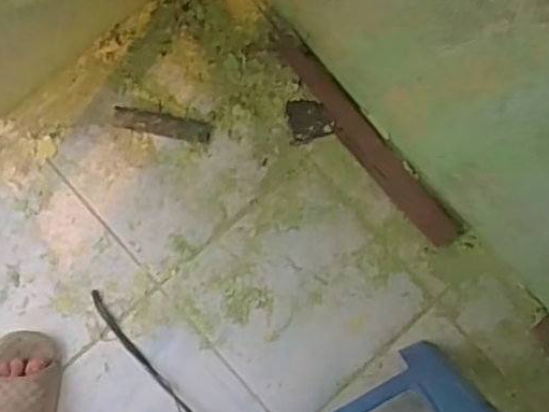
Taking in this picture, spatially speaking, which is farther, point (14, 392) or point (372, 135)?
point (372, 135)

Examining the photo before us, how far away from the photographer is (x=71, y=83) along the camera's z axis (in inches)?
37.85

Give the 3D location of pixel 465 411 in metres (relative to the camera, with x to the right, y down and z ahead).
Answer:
(0.215, 0.230, 0.700)

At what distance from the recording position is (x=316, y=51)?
0.971m

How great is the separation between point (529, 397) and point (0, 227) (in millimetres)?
829

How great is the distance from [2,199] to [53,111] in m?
0.148

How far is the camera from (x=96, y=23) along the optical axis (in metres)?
0.939

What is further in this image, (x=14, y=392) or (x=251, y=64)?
(x=251, y=64)

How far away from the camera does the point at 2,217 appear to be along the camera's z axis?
933 millimetres

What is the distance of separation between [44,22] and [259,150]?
345 millimetres

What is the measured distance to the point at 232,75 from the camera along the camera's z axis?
3.204 feet

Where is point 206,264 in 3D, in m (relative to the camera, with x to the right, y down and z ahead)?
(-0.101, 0.087, 0.946)

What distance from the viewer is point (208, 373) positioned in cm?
93.3

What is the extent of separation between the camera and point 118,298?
934 mm

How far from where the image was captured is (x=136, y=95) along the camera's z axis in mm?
962

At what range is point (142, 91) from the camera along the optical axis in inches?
37.95

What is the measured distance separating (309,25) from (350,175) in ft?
0.777

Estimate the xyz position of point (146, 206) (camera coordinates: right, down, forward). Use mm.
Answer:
(-191, 0, 949)

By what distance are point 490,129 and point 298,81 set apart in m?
0.389

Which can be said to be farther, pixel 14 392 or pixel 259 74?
pixel 259 74

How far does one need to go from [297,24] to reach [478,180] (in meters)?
0.384
